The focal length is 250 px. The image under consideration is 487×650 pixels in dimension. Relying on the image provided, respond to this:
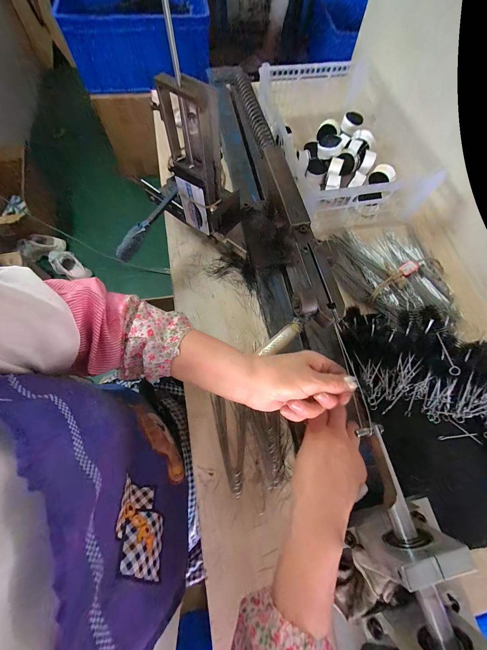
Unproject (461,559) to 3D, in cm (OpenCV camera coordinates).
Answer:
(17.0, 18.3, 19.6)

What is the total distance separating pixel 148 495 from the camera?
237 mm

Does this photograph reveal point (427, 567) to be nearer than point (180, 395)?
Yes

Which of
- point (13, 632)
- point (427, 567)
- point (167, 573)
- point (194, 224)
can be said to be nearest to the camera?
point (13, 632)

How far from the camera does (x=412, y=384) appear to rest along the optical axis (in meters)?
0.387

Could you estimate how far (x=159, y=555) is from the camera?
0.214 meters

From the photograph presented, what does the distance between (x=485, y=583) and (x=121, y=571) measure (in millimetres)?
471

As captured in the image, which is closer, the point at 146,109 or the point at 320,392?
the point at 320,392

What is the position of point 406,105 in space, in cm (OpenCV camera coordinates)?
(36.9, -49.6, 56.5)

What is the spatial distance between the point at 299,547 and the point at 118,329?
0.940ft

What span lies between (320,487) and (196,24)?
61.88 inches

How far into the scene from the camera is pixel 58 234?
1241 mm

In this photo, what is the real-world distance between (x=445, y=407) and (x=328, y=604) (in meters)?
0.315

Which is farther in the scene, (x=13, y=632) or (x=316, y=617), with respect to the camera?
(x=316, y=617)

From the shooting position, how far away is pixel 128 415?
272 millimetres

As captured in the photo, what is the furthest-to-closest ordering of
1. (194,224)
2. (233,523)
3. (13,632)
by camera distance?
(194,224) → (233,523) → (13,632)

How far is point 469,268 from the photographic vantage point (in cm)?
52.8

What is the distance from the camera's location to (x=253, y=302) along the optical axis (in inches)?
18.64

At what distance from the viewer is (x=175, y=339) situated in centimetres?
27.7

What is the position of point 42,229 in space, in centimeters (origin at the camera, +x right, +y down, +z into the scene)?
(-97.9, -46.5, 121.8)

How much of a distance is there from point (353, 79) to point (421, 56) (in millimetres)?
146

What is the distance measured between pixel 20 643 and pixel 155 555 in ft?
0.352

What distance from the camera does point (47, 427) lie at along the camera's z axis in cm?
16.6
